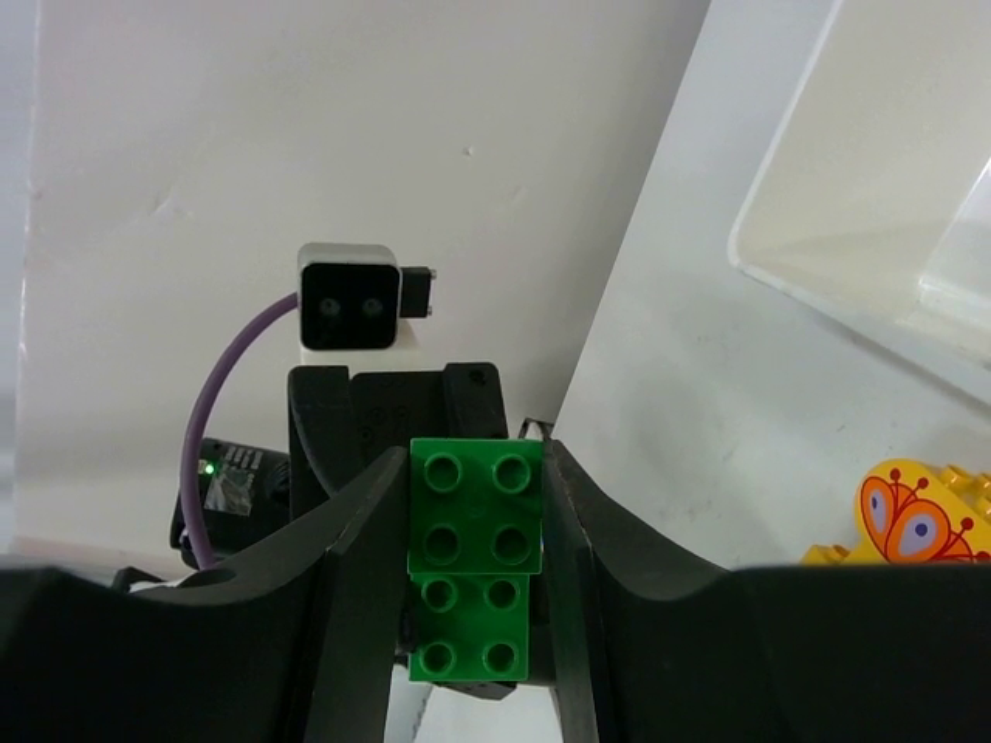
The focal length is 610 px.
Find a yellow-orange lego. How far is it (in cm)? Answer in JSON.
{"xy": [917, 514], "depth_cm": 21.7}
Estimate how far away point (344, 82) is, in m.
0.570
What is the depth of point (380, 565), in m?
0.104
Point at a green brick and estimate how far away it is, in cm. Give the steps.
Position in the image: (473, 488)
Opposite edges: (476, 440), (476, 573)
Span in pixels = 573 − 440 = 133 px
Actual span ≈ 3.3 cm
Depth = focal length × actual span / span in pixels = 610 × 3.3 / 133 = 15.1 cm
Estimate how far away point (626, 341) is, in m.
0.547
